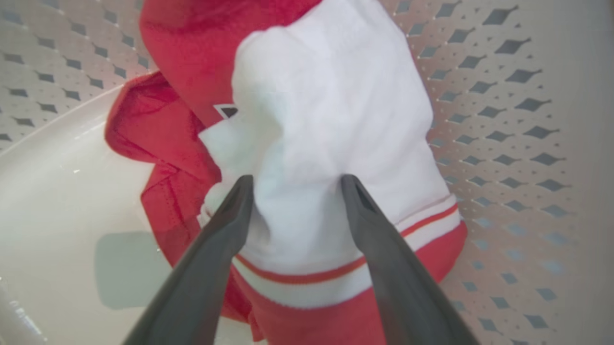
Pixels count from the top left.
Query: Depth estimate for the surface at <506, 174>, please. (in inches)
Result: 4.0 in
Query: Is it more than 9.3 in from the camera to the surface at <63, 73>?
Result: nope
Query: The surface at <138, 298> or the surface at <123, 26>, farther from camera?
Result: the surface at <138, 298>
Query: Estimate the real-world distance between the surface at <138, 298> and the surface at <63, 73>. (in inches)
Result: 5.6 in
Query: What's the straight distance from the surface at <89, 162> over to the surface at <553, 276> in inches?
Result: 9.6 in
Query: From this vantage point, how far off is the surface at <515, 327> in inches?
Result: 3.9 in
